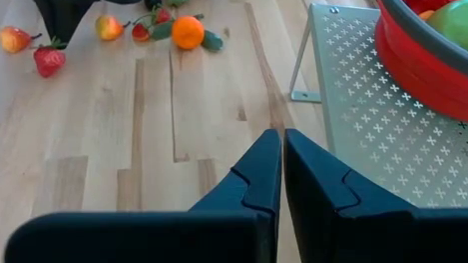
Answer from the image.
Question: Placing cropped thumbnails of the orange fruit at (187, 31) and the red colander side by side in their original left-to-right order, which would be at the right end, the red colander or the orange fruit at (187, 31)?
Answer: The red colander.

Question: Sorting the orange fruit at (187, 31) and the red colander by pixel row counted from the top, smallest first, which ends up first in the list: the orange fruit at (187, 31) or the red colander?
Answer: The orange fruit.

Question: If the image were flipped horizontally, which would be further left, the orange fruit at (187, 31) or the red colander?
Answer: The red colander.

